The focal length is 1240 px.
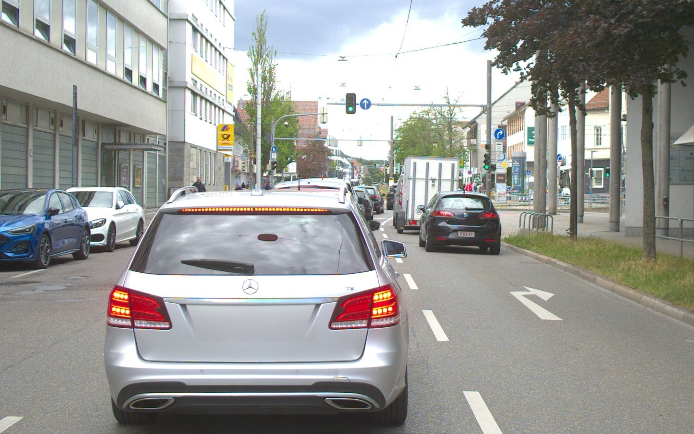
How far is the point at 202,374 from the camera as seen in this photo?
6770 mm

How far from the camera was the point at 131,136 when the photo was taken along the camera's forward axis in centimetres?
5245

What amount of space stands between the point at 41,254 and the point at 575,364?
13108 mm

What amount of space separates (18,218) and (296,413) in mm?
16622

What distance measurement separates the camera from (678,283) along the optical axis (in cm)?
1799

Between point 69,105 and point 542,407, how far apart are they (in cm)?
3126

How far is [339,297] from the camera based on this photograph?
22.3 feet

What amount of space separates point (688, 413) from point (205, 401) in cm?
387

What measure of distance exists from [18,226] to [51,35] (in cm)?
1621

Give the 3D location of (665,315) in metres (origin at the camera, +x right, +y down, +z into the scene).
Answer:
(4.14, 1.32, 15.94)

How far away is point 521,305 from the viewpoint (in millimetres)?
16611

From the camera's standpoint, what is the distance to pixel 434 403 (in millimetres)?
8802

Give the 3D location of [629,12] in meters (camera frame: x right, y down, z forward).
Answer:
(4.90, -3.43, 21.32)

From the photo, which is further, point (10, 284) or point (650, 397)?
point (10, 284)

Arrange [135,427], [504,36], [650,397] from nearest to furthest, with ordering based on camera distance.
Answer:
[135,427], [650,397], [504,36]

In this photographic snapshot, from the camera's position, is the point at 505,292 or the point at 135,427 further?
the point at 505,292

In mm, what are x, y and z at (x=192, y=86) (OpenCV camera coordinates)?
(-7990, -6546, 65019)

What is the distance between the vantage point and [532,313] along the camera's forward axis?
15.6 m

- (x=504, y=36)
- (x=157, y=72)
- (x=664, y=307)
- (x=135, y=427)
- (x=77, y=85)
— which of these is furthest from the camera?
(x=157, y=72)

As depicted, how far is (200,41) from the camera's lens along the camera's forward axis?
66.2 meters

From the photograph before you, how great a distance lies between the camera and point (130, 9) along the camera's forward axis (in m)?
46.9

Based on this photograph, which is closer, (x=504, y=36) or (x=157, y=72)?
(x=504, y=36)

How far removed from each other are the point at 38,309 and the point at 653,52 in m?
12.3
